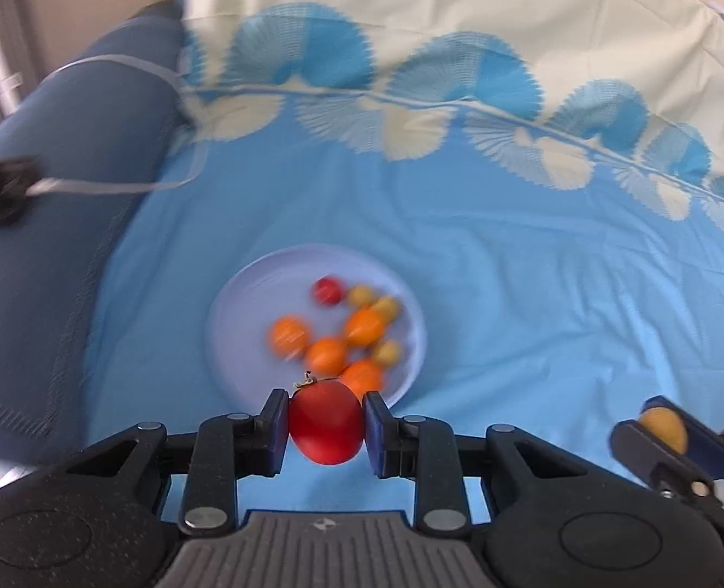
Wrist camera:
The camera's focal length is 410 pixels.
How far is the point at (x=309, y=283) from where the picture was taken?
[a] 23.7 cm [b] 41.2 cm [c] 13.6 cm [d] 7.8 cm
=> b
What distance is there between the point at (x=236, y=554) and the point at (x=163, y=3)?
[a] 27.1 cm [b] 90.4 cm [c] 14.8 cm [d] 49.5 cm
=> b
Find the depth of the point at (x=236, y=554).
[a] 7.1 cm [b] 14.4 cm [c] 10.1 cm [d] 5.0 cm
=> d
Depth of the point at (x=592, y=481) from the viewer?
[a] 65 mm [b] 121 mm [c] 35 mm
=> a
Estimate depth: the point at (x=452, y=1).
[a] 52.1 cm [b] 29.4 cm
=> a
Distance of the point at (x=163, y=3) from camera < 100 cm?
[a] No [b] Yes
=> b
